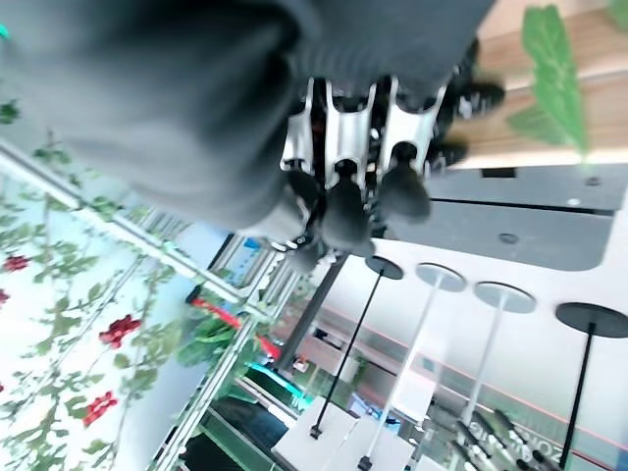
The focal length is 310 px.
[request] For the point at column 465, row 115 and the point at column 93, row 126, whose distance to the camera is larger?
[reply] Looks like the point at column 465, row 115.
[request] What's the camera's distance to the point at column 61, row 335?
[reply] 850 mm from the camera.
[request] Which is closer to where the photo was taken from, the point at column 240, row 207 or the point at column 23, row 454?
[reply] The point at column 240, row 207 is in front.
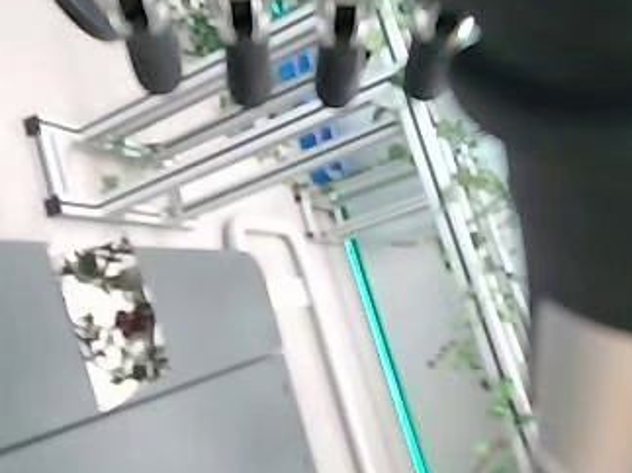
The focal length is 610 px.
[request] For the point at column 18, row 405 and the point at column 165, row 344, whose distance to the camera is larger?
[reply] Looks like the point at column 165, row 344.
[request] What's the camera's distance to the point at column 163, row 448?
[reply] 495 mm from the camera.
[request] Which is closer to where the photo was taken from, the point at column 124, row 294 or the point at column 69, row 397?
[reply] The point at column 69, row 397 is in front.
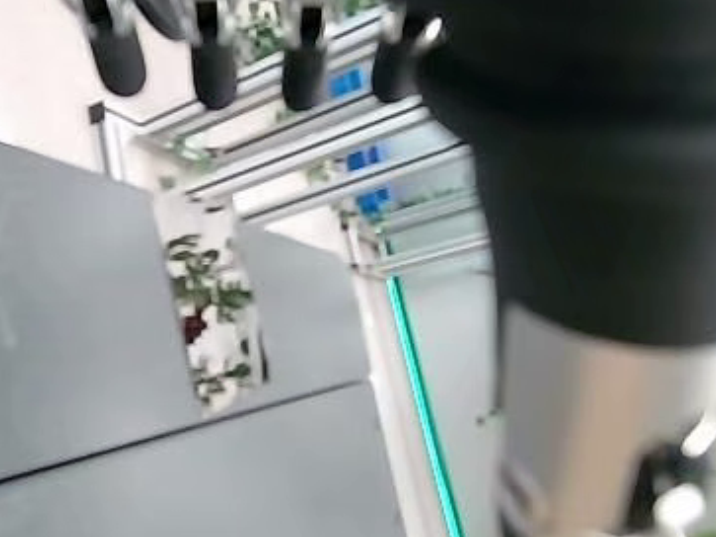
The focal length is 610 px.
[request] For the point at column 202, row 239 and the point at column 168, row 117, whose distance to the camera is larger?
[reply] Looks like the point at column 168, row 117.
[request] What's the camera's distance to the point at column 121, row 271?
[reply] 305 mm from the camera.
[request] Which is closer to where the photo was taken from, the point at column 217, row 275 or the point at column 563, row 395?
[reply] The point at column 563, row 395 is in front.
